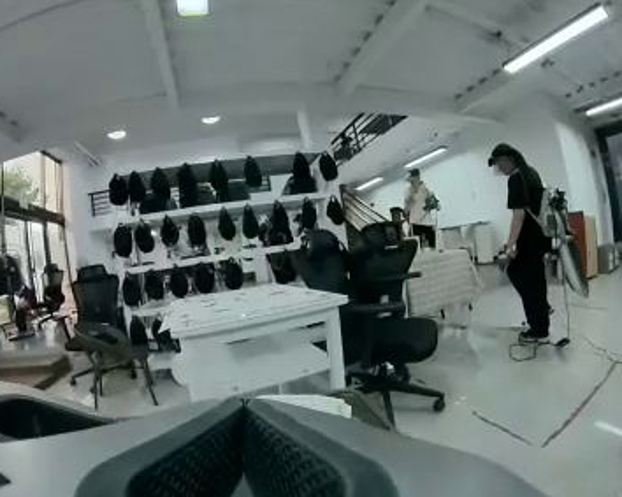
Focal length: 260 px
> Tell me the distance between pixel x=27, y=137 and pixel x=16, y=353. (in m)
From pixel x=27, y=137 to pixel x=16, y=353 it is 2.82 m.
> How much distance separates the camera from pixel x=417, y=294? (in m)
The camera's distance to pixel x=417, y=294 comes out to 2.43 m.
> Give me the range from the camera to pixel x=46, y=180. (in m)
The distance from the camera to pixel x=46, y=180 is 5.00 m.
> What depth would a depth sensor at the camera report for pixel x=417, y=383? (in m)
The z-distance from the camera to pixel x=417, y=383 is 1.73 m.
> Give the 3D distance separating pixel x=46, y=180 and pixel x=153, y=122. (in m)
Between pixel x=46, y=180 and pixel x=153, y=122, the distance is 5.93 m.
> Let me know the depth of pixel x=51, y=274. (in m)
Pixel x=51, y=274 lies at roughly 3.53 m from the camera.
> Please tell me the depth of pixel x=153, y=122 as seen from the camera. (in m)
The estimated depth of pixel x=153, y=122 from the camera is 2.57 m.
